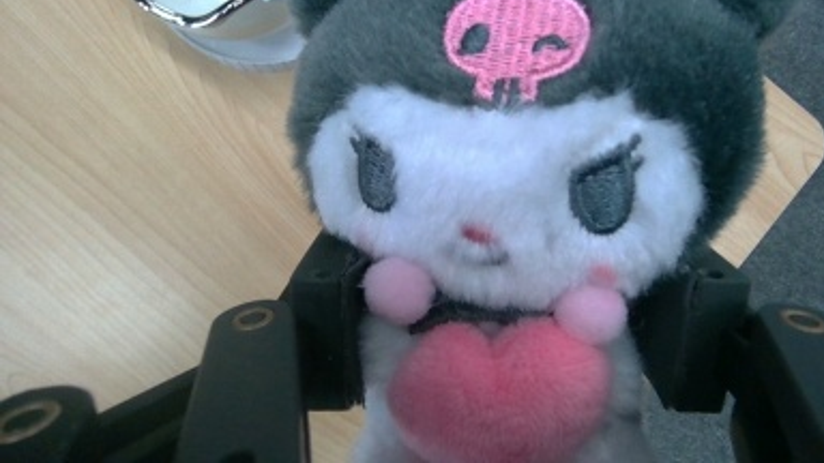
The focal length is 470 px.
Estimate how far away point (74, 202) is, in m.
0.316
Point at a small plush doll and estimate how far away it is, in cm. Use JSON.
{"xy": [528, 106], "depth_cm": 6.4}
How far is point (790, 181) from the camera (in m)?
0.339
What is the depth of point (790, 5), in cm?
6.5
